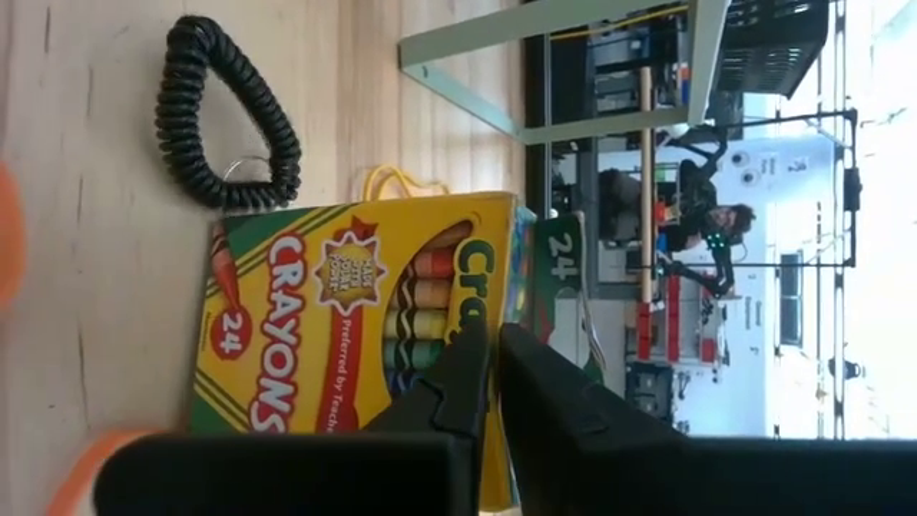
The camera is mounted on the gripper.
Question: If the gripper pulled the black coil sideways toward itself, which way would the black coil slide, right or left, from the camera's view?
Answer: right

Question: Would it be wrong to say the gripper is to the right of the black coil in the wrist camera image?
Answer: no

